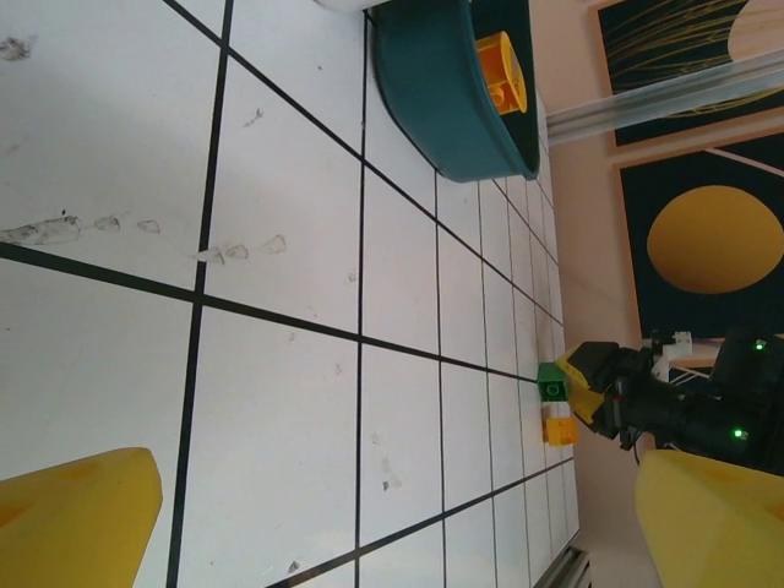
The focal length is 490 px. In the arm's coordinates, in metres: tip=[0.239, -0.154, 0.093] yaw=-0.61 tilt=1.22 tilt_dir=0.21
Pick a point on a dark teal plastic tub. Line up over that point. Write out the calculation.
Dark teal plastic tub: at (425, 60)
Going straight down, the gripper lands at: (122, 463)
Error right in the picture: about 0.113 m
Error up in the picture: about 0.210 m
Picture right, in the arm's axes = (cos(yaw), sin(yaw)) = (cos(-0.61), sin(-0.61)) = (0.820, -0.573)
Picture up, in the arm's axes = (-sin(yaw), cos(yaw)) = (0.573, 0.820)
Move = error right * picture right + error up * picture up = 0.113 * (0.820, -0.573) + 0.210 * (0.573, 0.820) = (0.213, 0.107) m
Goal = tip + move = (0.239, -0.154) + (0.213, 0.107) = (0.452, -0.047) m
Distance to move = sqrt(0.213^2 + 0.107^2) = 0.238 m
Lined up already (within 0.02 m)? 0.238 >= 0.02, so no
